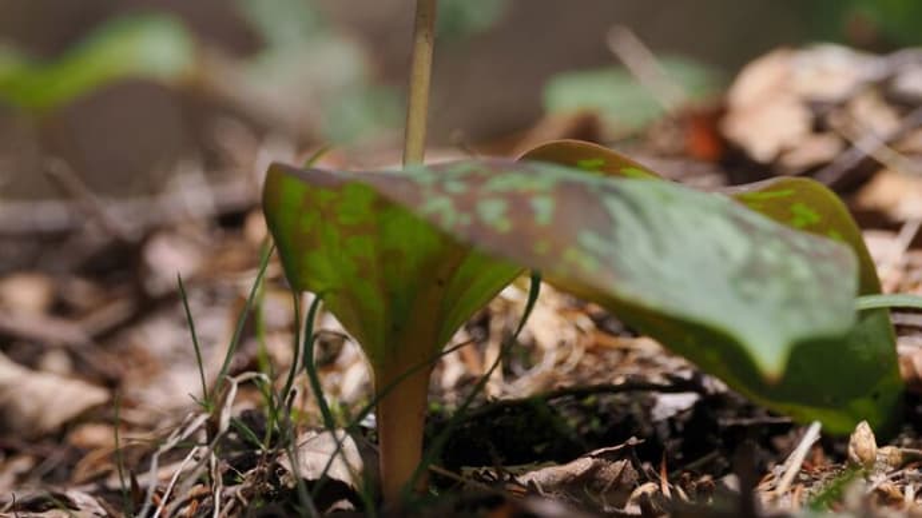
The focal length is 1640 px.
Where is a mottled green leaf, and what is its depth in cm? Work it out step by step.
Position in the image: (654, 262)
Endpoints: (313, 174), (842, 330)
Size in the image = sqrt((842 - 313)**2 + (330 - 174)**2) = 552 px
Real size ~ 6.8 cm
Depth = focal length * real size / size in the image = 1640 * 6.8 / 552 = 20.2 cm
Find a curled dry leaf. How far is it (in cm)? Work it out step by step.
Position in the image: (589, 477)
Endpoints: (519, 481), (638, 473)
Size in the image = sqrt((638 - 519)**2 + (481 - 473)**2) = 119 px
Real size ~ 1.9 cm
Depth = focal length * real size / size in the image = 1640 * 1.9 / 119 = 26.2 cm
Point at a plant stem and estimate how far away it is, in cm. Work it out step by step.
Position in the image: (400, 430)
Endpoints: (394, 505), (398, 367)
Size in the image = sqrt((398 - 394)**2 + (505 - 367)**2) = 138 px
Real size ~ 2.1 cm
Depth = focal length * real size / size in the image = 1640 * 2.1 / 138 = 25.0 cm
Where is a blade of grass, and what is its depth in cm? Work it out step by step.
Position in the image: (479, 387)
Endpoints: (406, 494), (540, 275)
Size in the image = sqrt((540 - 406)**2 + (494 - 275)**2) = 257 px
Real size ~ 3.7 cm
Depth = focal length * real size / size in the image = 1640 * 3.7 / 257 = 23.6 cm
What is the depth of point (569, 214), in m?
0.20
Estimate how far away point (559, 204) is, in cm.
20.5
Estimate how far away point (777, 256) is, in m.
0.20
